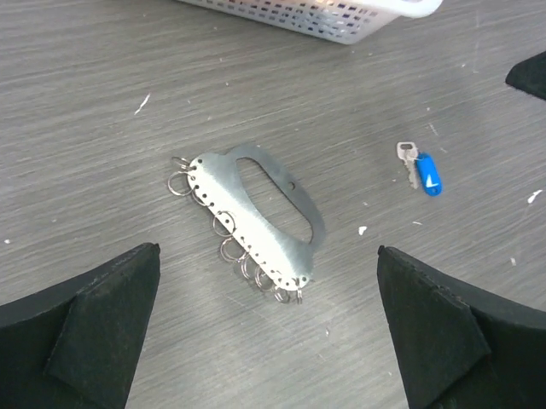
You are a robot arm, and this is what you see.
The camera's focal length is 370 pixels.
1. In this picture, how far from the camera is the point at column 153, row 147, in millimeters? No need to be exact. Say it as you would aloud.
three hundred thirty-three millimetres
2. How far away does the point at column 358, row 303 sit from the point where this was shot, in millimeters? No need to be exact. Say it as you would aloud.
three hundred forty-nine millimetres
3. How far is the point at column 134, row 107 from where the picture was taken, in millimeters? No need to be exact. Say it as you would aloud.
three hundred thirty-six millimetres
4. How much distance separates the camera from the point at column 516, row 389, in millimeters? No need to be exact. Say it as you would aloud.
sixty-four millimetres
5. I need to know: is the point at column 186, row 98 over 800 millimetres from the camera? Yes or no?
no
6. Estimate the camera's range to the point at column 88, row 30. (in millimeters) No need to be exact. Say it as you would aloud.
three hundred forty-one millimetres
